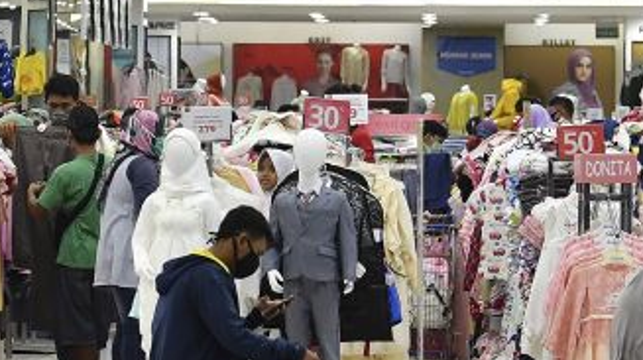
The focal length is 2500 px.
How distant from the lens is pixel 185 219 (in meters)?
11.3

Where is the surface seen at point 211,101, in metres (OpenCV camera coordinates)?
(-0.88, -0.63, 20.00)

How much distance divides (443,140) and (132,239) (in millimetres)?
8461

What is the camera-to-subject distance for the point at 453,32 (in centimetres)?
4811

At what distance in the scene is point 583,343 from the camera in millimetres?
10622

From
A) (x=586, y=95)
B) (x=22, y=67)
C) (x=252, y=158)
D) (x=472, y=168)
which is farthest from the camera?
(x=586, y=95)

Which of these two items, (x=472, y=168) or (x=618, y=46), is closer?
(x=472, y=168)

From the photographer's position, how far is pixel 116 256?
41.4 feet

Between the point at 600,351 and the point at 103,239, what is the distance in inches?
126

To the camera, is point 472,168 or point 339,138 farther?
point 472,168

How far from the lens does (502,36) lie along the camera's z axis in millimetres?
48242

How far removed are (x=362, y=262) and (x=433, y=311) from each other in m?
3.59

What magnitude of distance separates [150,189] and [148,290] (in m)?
1.55

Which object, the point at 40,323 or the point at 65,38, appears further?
the point at 65,38

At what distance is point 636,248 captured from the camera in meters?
10.7

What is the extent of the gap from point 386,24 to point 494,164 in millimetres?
33428

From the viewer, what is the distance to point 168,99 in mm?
17380

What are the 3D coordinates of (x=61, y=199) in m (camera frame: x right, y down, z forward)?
(-1.43, 0.11, 13.75)

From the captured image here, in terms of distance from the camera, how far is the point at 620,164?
10795mm

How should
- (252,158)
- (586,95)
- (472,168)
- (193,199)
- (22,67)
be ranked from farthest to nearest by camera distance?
(586,95)
(22,67)
(472,168)
(252,158)
(193,199)

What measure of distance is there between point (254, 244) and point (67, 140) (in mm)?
6378

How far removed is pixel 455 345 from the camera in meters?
15.4

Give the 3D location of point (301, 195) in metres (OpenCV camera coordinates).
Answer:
(-0.09, 0.07, 11.25)
